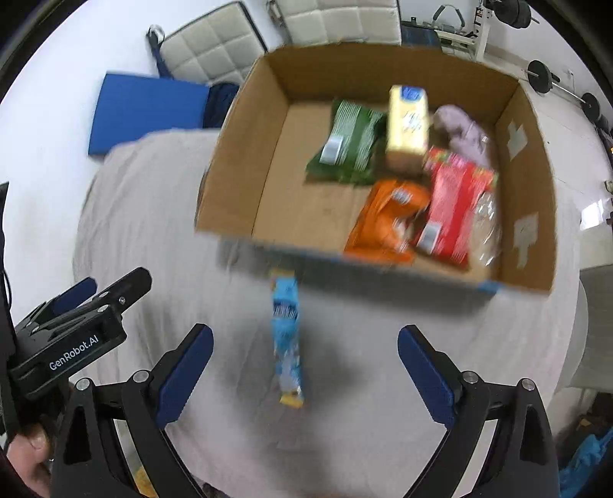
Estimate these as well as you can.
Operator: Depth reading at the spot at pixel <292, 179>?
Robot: I'd say 28.5cm.
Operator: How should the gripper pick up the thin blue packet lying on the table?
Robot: Close the jaws gently across its narrow width so that the wrapper and its contents aren't crushed.
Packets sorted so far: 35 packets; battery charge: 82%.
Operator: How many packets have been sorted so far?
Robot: So far, 35 packets have been sorted.
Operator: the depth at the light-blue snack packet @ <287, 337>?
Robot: The camera is 25.3cm from the light-blue snack packet @ <287, 337>.
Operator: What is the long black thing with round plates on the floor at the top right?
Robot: It is a barbell with weight plates.
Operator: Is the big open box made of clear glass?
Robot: No, it's brown cardboard.
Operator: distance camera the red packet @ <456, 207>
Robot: 18.9cm or so.
